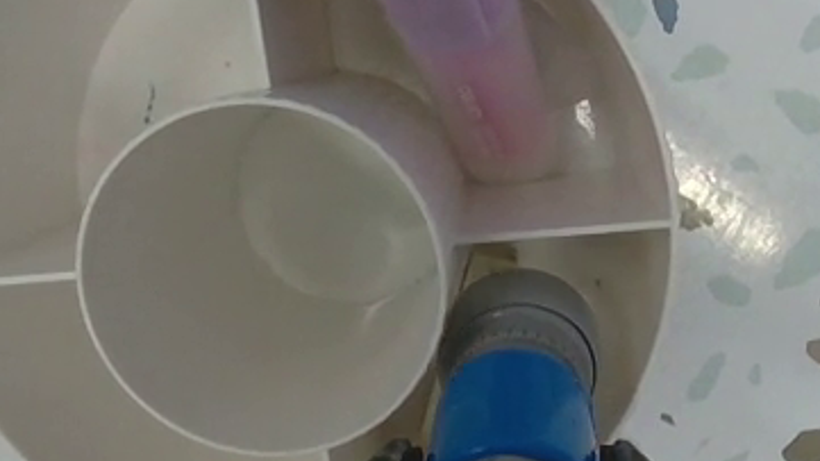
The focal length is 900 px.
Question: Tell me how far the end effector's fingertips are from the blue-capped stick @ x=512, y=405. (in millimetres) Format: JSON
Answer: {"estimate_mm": 16}

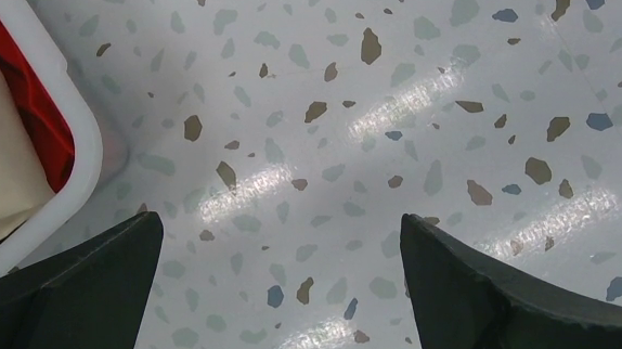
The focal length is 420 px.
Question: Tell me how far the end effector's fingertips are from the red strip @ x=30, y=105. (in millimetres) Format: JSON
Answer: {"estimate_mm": 163}

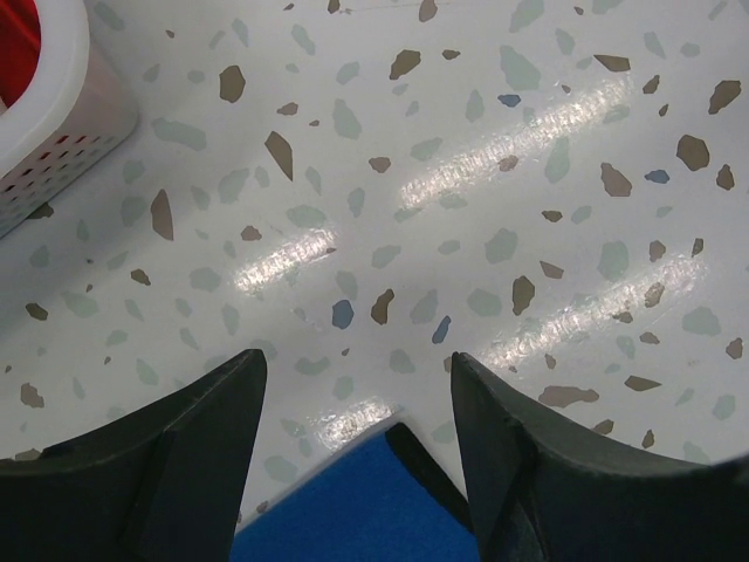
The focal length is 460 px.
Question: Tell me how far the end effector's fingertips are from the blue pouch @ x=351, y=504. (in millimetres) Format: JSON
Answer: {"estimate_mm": 138}

